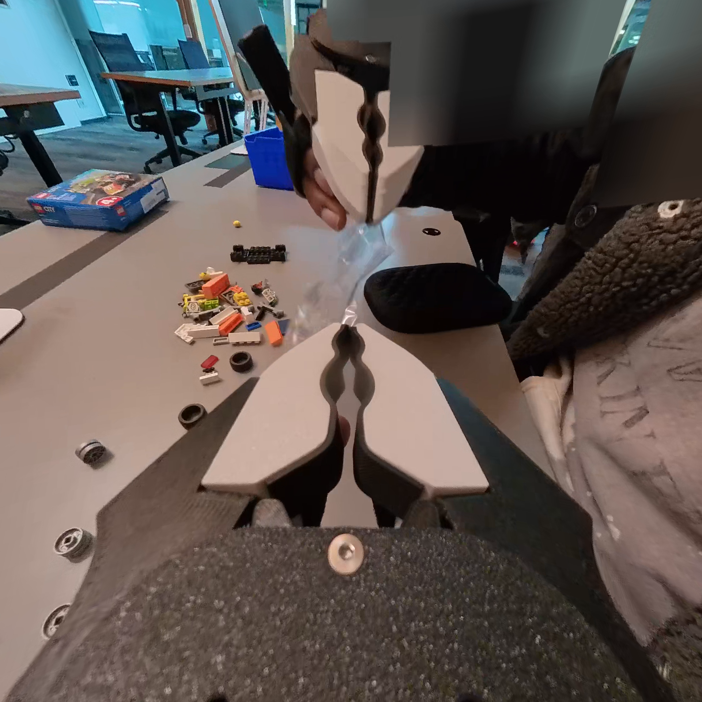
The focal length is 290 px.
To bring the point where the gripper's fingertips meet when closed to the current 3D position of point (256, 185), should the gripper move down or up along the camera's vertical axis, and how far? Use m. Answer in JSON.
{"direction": "up", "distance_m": 0.410}

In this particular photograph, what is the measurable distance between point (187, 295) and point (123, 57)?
3951mm

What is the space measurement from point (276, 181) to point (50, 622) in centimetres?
79.3

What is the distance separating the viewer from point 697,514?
0.511 feet

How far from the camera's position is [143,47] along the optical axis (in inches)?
179.35

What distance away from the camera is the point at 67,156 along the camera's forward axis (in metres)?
3.309

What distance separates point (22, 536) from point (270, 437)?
0.782ft

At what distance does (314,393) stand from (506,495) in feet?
0.177

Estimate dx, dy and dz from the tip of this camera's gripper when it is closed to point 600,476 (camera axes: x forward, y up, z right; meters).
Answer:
(0.056, -0.095, 0.170)

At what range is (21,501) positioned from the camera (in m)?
0.200

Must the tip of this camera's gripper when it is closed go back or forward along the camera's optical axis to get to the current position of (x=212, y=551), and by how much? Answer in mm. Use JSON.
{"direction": "back", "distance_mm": 95}

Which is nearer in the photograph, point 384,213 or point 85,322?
point 384,213

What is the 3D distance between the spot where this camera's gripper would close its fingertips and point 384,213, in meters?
0.062

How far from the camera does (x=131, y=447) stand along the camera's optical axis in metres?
0.231

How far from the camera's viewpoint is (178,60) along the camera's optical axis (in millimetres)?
4649

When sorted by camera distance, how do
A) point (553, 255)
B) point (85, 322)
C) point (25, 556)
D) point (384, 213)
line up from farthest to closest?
point (85, 322) → point (553, 255) → point (25, 556) → point (384, 213)

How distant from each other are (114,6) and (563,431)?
7.200 m

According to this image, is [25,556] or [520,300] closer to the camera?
[25,556]

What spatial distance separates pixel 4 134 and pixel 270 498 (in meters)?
2.252

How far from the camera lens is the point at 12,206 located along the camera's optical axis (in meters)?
2.257

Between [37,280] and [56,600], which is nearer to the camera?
[56,600]

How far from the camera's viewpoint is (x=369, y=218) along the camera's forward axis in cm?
14.8

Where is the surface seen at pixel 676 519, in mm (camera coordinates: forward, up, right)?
(165, -94, 182)

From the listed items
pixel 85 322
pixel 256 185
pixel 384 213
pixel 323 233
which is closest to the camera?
pixel 384 213

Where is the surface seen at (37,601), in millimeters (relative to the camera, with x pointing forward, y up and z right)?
(165, -141, -176)

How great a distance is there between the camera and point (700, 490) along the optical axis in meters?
0.155

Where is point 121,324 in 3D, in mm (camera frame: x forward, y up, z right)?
(332, 29, -259)
